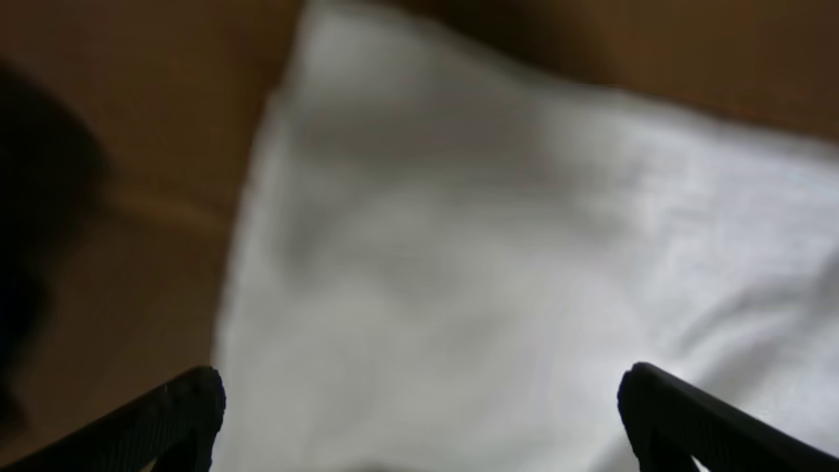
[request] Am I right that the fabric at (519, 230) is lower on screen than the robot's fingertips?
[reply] no
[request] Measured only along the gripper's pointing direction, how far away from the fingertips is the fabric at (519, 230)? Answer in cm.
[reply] roughly 9.9 centimetres
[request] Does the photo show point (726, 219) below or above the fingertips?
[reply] above
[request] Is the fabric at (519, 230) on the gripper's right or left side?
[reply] right
